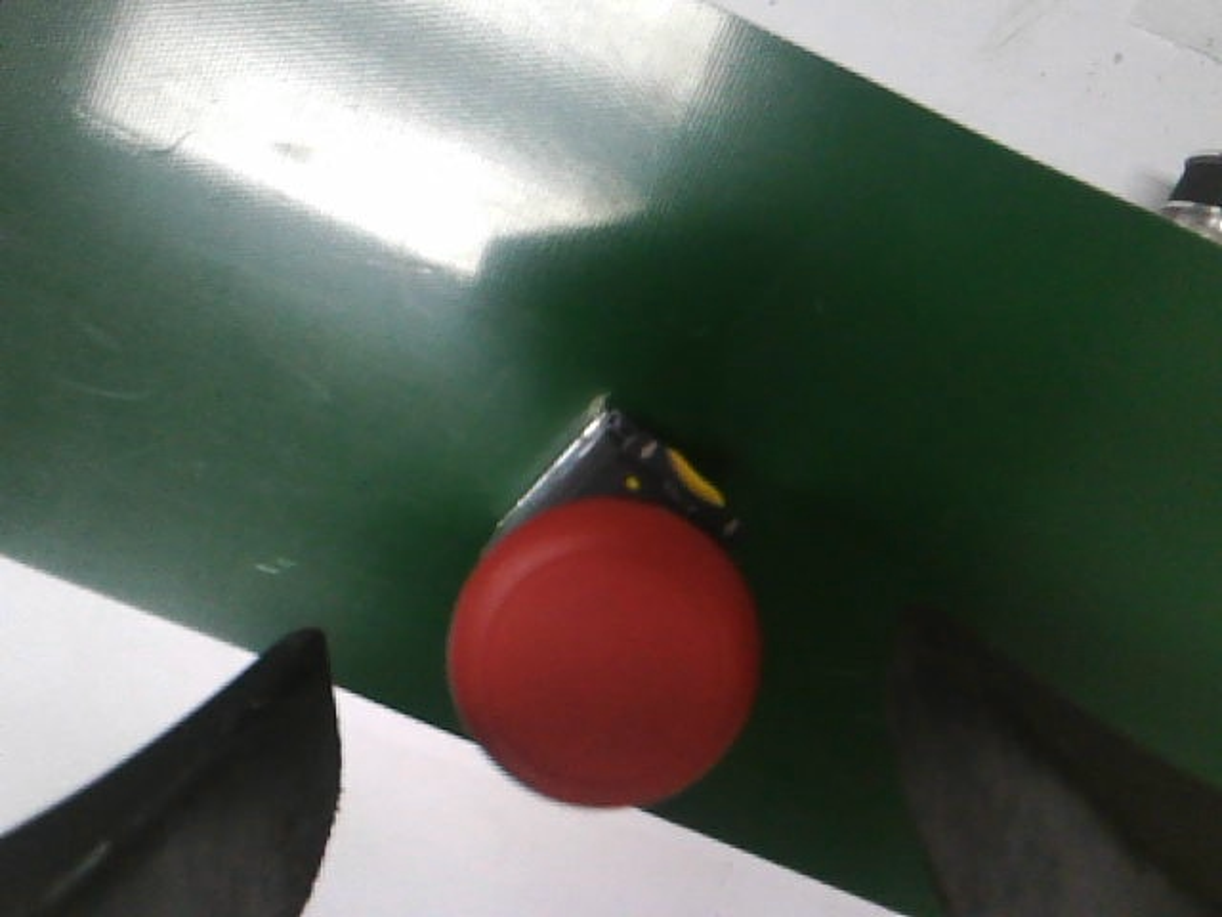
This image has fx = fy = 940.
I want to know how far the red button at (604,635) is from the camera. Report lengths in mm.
114 millimeters

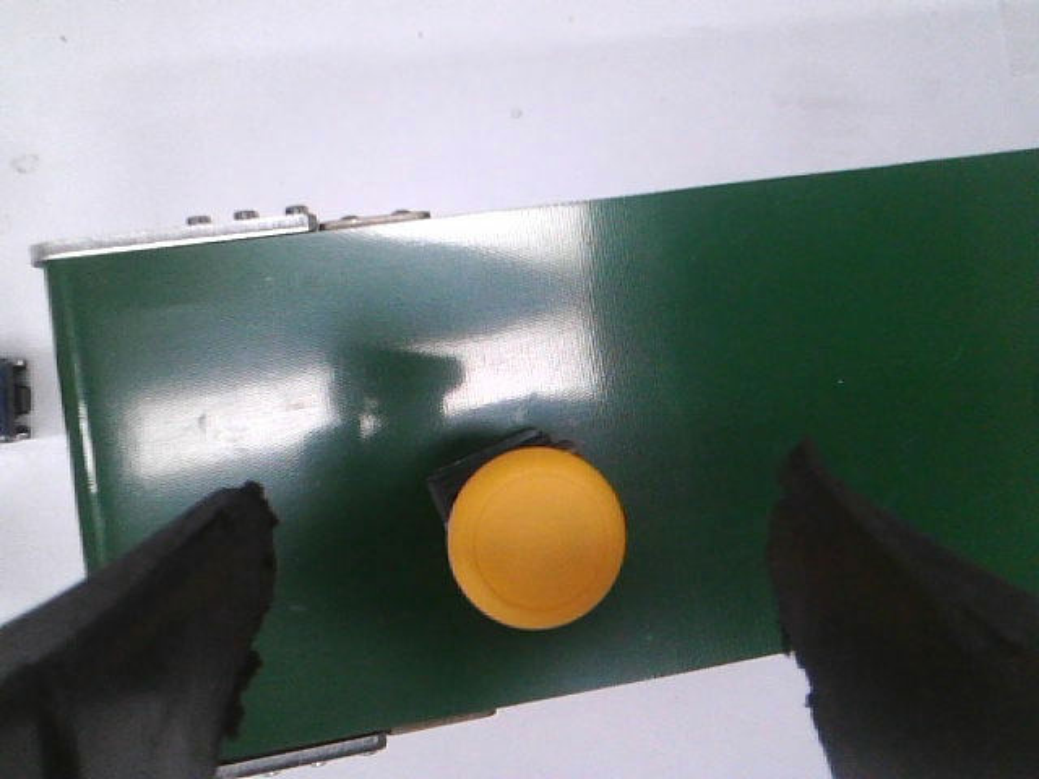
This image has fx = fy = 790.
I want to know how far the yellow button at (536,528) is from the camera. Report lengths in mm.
159 millimeters

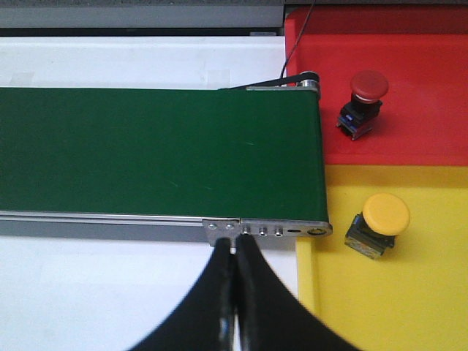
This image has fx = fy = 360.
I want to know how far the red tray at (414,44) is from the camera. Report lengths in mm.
504 millimeters

